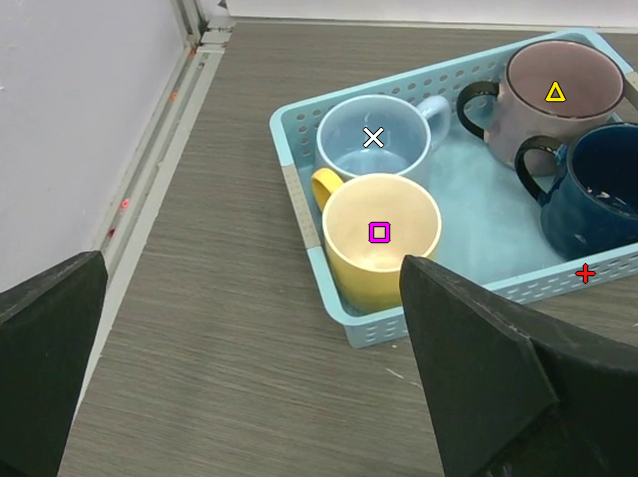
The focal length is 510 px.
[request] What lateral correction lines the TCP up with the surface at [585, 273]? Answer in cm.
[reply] right by 23.7 cm
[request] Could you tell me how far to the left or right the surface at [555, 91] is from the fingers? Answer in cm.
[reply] right by 24.5 cm
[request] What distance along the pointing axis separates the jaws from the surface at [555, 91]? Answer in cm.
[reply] about 25.2 cm
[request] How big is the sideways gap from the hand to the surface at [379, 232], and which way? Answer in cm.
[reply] right by 8.7 cm
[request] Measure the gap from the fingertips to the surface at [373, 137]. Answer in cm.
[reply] about 33.0 cm
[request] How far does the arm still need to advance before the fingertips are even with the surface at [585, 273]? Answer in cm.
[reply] about 11.2 cm
